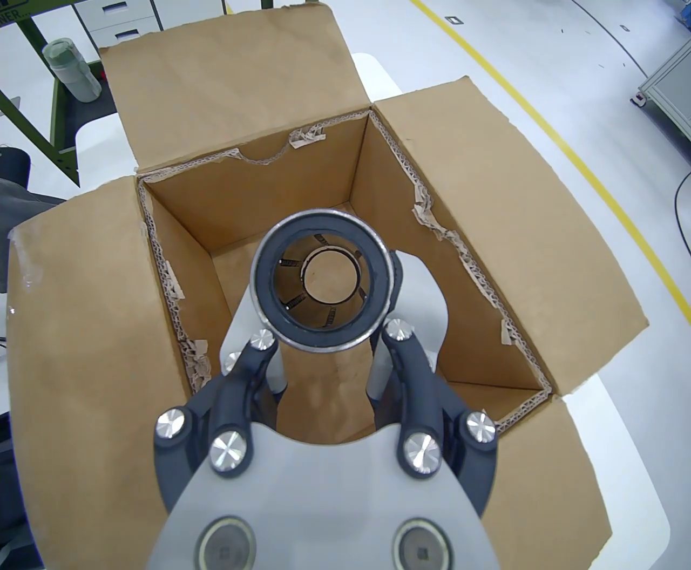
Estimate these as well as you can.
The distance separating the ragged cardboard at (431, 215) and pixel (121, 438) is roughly 11 inches.
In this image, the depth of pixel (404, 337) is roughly 3 inches.
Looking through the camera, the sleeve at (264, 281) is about 4 inches away.
